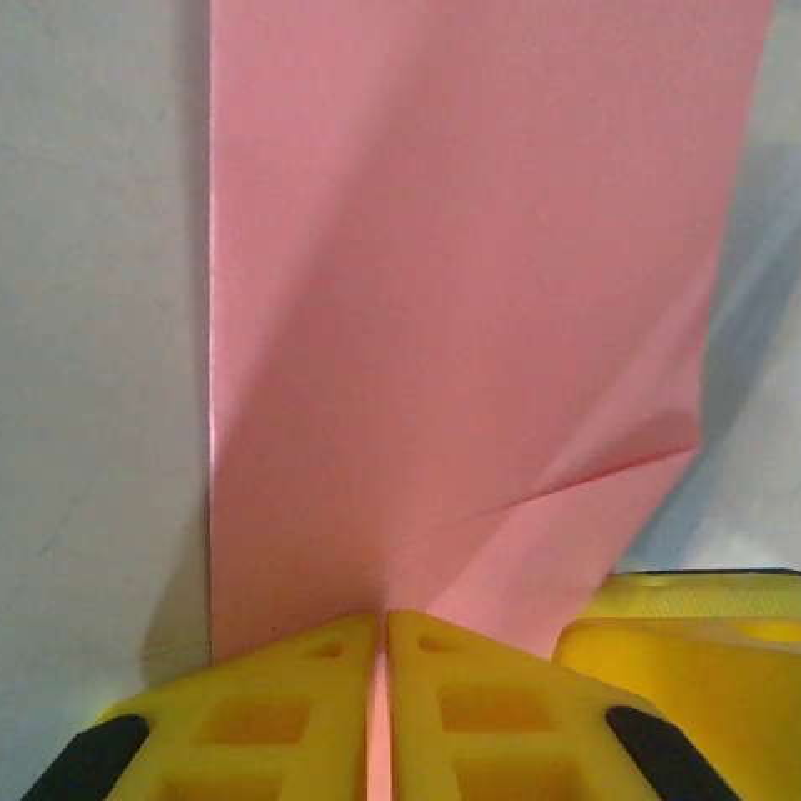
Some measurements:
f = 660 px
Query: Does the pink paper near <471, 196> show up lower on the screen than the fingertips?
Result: no
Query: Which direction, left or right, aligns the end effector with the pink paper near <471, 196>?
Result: right
